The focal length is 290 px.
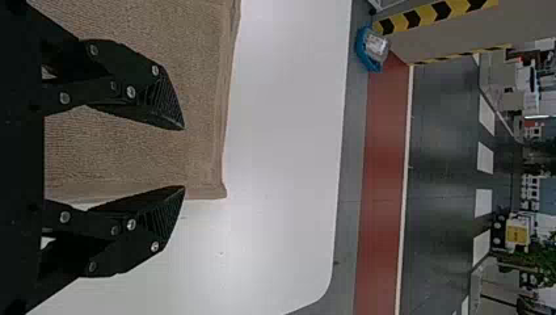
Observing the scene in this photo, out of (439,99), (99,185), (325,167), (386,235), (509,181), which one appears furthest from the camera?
(509,181)

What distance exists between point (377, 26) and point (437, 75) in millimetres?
1809

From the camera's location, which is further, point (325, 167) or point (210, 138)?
point (325, 167)

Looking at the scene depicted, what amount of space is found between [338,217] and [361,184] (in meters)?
0.38

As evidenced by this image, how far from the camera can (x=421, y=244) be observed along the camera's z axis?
10.631 feet

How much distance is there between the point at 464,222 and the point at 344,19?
5450 millimetres

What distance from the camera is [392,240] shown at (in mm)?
2630

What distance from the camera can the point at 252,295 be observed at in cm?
33.9

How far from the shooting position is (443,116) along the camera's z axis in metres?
3.78

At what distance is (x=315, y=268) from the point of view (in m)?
0.43

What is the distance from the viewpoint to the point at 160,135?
10.02 inches

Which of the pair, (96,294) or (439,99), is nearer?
(96,294)

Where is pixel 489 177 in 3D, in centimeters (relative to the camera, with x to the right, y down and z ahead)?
(480.8, 49.8, 653.9)

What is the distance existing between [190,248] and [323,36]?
350mm

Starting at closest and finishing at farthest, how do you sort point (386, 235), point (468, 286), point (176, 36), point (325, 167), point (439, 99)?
point (176, 36) < point (325, 167) < point (386, 235) < point (439, 99) < point (468, 286)

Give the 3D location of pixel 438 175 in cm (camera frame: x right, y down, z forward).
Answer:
(202.7, 24.5, 367.2)

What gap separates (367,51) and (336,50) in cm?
175.7

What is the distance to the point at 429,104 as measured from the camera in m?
3.34

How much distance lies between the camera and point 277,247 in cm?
36.9

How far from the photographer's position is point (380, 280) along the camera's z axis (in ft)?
8.06

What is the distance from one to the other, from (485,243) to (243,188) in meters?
7.95

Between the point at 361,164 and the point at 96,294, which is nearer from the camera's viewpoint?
the point at 96,294

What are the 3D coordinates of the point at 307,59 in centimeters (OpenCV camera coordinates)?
(3.6, -13.8, 40.8)
